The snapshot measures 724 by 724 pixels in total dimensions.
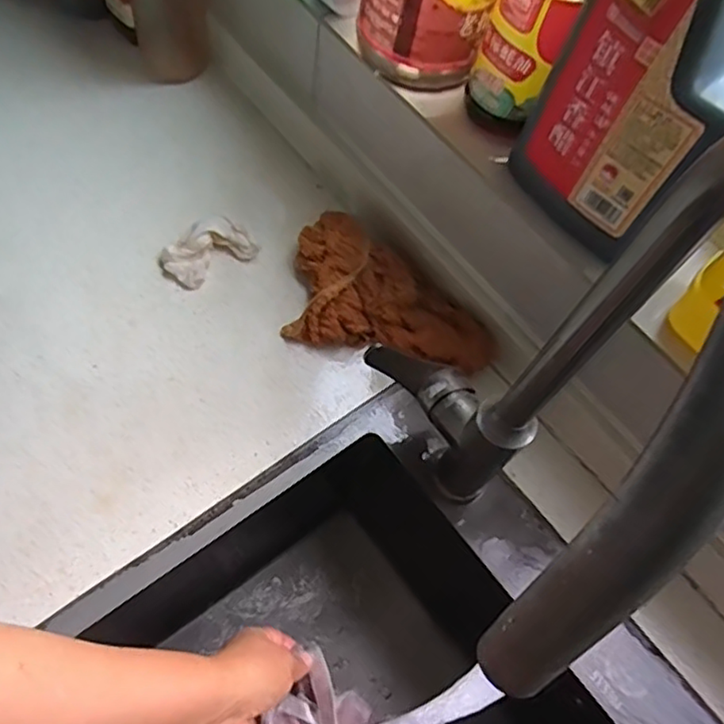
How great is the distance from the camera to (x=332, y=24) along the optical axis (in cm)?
57.7

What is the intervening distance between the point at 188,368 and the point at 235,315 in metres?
0.070

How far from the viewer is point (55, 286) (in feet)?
1.924

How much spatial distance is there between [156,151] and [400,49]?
0.298 metres

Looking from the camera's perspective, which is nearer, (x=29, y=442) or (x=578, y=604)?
(x=578, y=604)

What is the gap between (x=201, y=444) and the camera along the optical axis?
53.0 cm

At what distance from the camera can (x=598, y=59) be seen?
0.410 metres

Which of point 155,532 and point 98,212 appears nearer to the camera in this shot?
point 155,532

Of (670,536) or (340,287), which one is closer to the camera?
(670,536)

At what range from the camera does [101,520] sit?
0.490 meters

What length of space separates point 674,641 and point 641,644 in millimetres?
27

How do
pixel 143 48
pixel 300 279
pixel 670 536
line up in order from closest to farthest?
pixel 670 536
pixel 300 279
pixel 143 48

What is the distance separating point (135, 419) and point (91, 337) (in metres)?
0.092

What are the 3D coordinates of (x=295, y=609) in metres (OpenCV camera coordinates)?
(-0.074, 0.275, 0.675)

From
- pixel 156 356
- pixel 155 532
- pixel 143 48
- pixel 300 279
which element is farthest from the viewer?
pixel 143 48

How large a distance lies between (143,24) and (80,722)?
26.38 inches

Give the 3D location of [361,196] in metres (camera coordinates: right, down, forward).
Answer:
(-0.004, -0.166, 0.662)

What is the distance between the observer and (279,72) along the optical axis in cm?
70.8

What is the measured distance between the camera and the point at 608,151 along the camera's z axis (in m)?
0.435

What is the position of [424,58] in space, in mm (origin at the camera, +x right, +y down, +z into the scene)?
(46, -236, 529)

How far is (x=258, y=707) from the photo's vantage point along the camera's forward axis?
1.343 feet

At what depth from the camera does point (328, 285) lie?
22.40 inches

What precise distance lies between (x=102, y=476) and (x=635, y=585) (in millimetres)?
454
